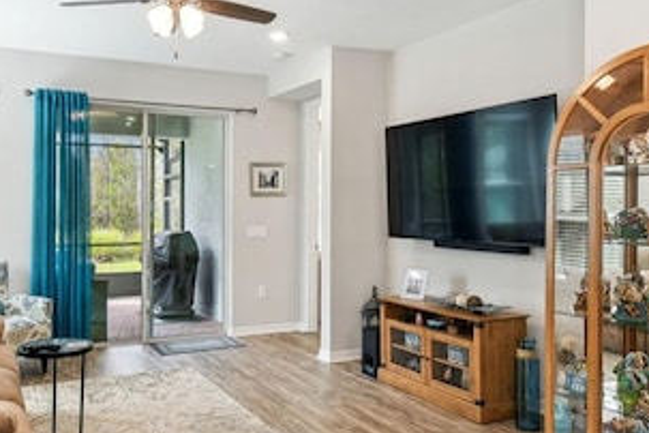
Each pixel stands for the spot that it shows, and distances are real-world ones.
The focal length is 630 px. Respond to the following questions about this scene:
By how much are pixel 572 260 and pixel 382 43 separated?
2.82 metres

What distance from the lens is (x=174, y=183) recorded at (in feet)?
21.0

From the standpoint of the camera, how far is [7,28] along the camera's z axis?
4.67m

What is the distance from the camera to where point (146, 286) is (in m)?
6.08

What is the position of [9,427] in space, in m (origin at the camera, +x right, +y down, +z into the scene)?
(-1.05, 0.70, 2.02)

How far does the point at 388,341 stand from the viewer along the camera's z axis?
16.1ft

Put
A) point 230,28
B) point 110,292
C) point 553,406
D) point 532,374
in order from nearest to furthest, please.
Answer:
point 553,406 → point 532,374 → point 230,28 → point 110,292

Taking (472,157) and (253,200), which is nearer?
(472,157)

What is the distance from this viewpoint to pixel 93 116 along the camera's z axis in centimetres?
582

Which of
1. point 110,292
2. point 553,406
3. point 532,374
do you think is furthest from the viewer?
point 110,292

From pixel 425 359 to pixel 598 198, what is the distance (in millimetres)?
1927

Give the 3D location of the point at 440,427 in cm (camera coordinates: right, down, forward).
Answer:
(68, 128, 394)

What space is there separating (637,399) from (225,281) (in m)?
4.19

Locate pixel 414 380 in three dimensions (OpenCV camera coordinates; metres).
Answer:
(0.62, 1.17, 4.61)

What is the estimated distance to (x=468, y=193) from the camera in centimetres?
453

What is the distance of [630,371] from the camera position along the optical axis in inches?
117

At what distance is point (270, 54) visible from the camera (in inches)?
222

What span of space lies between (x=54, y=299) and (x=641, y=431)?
4.45m

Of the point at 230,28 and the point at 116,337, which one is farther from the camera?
the point at 116,337

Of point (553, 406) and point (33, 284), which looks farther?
point (33, 284)

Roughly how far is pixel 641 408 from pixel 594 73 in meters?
1.52

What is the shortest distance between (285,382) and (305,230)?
7.36 feet

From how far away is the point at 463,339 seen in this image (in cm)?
423
